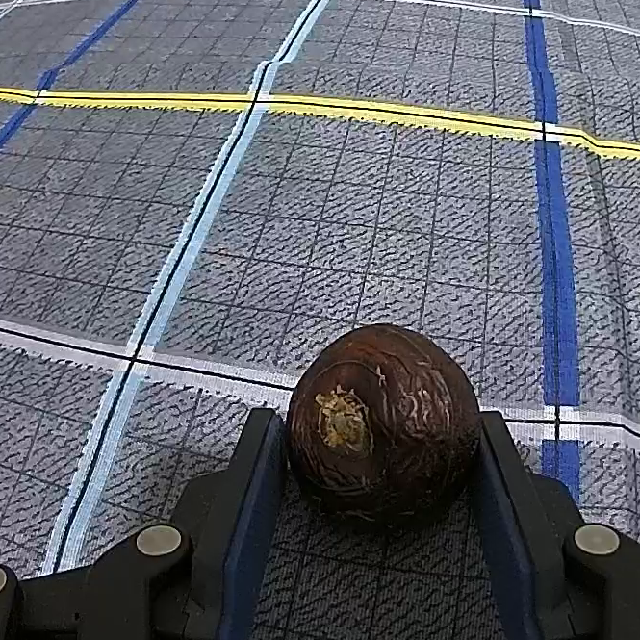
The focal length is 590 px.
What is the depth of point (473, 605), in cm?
10.3
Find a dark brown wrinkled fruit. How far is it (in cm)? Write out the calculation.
Pixel: (383, 412)
Endpoints: (338, 517), (428, 338)
Size in pixels = √((428 − 338)² + (517 − 338)²) = 200 px
Real size ≈ 3.7 cm
Depth = focal length × real size / size in pixels = 590 × 3.7 / 200 = 10.9 cm
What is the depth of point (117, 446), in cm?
12.5
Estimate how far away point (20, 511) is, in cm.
11.2
